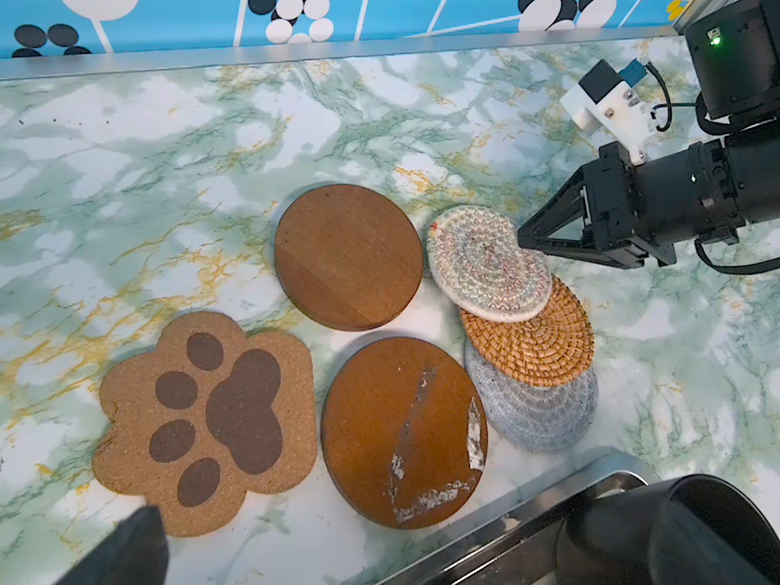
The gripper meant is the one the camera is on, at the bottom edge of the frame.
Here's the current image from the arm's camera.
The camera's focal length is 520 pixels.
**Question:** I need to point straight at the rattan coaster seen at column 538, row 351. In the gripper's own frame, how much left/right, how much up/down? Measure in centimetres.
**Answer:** In the tool frame, pointing the fingers straight at the rattan coaster seen at column 538, row 351 calls for a shift of 10.0 cm to the right and 15.7 cm down.

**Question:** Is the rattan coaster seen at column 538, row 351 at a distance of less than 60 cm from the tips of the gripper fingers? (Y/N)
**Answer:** Y

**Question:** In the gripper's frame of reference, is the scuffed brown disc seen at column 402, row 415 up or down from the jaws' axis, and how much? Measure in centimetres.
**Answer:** The gripper's vertical error to the scuffed brown disc seen at column 402, row 415, expressed in its own frame, is 16.2 cm down.

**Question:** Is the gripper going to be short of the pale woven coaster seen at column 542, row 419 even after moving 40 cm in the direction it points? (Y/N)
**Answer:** N

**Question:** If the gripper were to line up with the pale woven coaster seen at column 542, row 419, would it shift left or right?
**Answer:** I'm going with right.

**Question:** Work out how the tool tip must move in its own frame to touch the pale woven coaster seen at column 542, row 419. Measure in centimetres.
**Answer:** Using the gripper's own axes, the move from the fingertips to the pale woven coaster seen at column 542, row 419 is 10.1 cm to the right, 19.2 cm down and 21.6 cm forward.

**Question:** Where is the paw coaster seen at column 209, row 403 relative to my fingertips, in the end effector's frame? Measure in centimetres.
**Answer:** In the tool frame, the offset from the fingertips to the paw coaster seen at column 209, row 403 is 11.3 cm to the left, 13.6 cm down and 17.4 cm forward.

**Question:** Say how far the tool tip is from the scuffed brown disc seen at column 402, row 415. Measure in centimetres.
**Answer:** About 25.0 cm from the scuffed brown disc seen at column 402, row 415.

